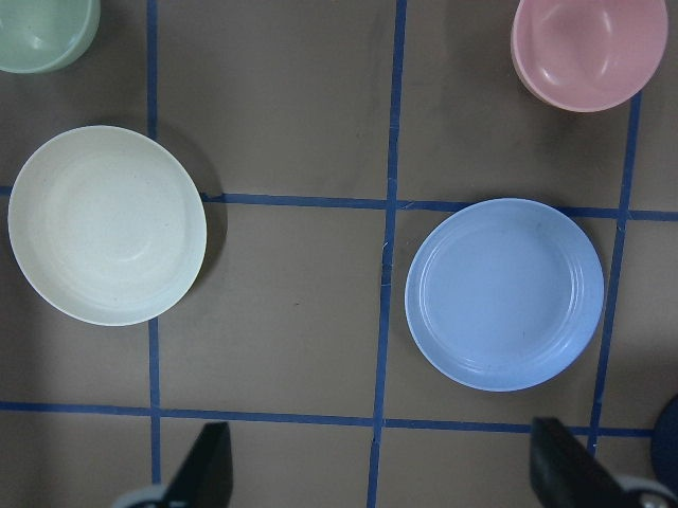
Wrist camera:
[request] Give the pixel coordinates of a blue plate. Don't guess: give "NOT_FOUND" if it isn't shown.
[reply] (505, 294)
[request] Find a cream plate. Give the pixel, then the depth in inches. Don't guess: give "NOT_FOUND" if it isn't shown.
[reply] (107, 225), 20 inches
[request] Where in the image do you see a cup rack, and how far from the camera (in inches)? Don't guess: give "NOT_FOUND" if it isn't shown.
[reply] NOT_FOUND
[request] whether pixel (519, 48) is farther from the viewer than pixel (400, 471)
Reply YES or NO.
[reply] NO
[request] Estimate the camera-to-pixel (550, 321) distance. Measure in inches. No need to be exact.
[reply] 21
